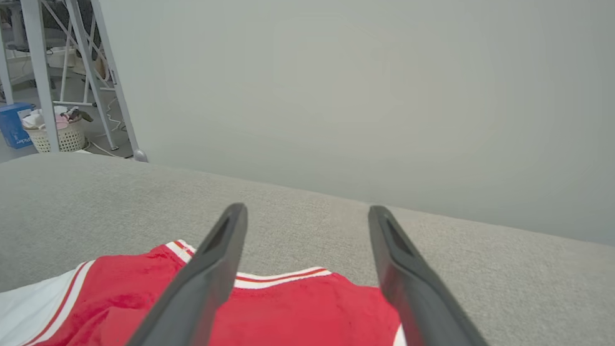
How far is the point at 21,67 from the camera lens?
2.450 meters

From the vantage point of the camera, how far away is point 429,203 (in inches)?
23.46

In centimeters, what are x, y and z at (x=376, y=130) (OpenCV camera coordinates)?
(12.6, -7.7, 57.3)

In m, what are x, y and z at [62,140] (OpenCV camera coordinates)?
(-1.100, -0.148, 1.318)

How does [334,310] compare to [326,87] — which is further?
[326,87]

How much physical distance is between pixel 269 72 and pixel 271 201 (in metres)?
0.300

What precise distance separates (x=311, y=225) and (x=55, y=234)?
0.289 meters

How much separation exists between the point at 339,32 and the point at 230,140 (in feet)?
1.102

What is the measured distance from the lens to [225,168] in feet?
2.460

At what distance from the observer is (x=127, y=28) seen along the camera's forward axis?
2.213ft

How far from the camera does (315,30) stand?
0.533 m

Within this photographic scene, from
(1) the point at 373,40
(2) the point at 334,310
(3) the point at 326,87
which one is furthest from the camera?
(3) the point at 326,87

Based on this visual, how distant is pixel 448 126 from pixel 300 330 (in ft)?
1.454

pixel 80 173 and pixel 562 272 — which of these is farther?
pixel 80 173

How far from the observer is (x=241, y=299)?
240 millimetres

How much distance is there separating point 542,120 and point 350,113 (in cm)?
29.9

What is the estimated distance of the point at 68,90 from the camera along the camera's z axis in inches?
89.56

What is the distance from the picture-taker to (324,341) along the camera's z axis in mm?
194

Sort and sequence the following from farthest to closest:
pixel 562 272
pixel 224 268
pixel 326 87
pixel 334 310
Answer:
pixel 326 87 → pixel 562 272 → pixel 334 310 → pixel 224 268

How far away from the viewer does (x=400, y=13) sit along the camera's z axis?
0.478 m

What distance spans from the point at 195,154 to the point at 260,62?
1.009 ft

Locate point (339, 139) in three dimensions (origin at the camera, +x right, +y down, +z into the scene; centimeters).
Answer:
(6.2, -6.5, 60.7)
